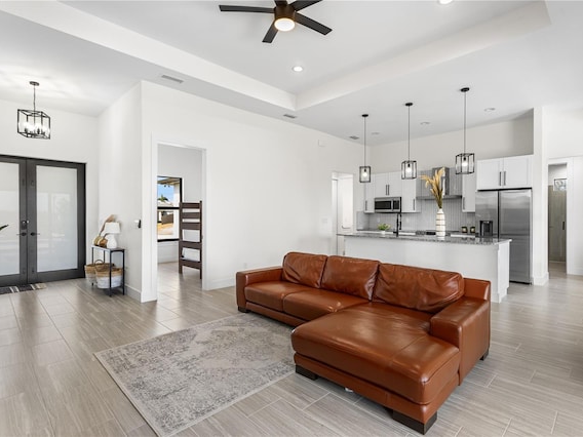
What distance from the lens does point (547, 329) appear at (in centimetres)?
359

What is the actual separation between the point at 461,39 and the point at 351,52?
1.31 meters

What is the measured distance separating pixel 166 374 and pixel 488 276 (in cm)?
448

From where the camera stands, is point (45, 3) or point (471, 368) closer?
point (471, 368)

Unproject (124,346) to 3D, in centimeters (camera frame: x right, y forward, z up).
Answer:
(-164, 318, -125)

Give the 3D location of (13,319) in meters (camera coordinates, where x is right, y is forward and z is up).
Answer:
(-3.39, 3.97, -1.23)

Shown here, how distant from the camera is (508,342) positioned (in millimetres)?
3275

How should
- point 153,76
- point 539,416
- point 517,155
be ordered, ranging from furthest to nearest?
point 517,155 → point 153,76 → point 539,416

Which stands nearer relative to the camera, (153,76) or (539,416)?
(539,416)

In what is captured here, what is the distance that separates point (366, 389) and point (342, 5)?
356 cm

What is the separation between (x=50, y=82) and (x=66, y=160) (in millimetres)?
1847

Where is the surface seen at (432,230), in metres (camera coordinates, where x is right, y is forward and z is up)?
(3.44, 7.81, -0.29)

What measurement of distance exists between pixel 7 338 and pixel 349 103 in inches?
216

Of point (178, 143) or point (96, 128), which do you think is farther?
point (96, 128)

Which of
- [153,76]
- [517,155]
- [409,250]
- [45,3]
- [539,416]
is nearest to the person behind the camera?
[539,416]

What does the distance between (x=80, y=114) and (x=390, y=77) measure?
5801 millimetres

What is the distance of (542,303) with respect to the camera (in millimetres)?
4660

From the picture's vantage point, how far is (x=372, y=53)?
4333 mm

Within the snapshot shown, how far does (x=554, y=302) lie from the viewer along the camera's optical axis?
15.4ft

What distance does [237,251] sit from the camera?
19.5 feet

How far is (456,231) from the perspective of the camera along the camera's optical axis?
24.5 feet

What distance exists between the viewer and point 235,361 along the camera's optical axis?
2839 mm

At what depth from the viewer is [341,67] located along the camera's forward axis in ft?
15.6
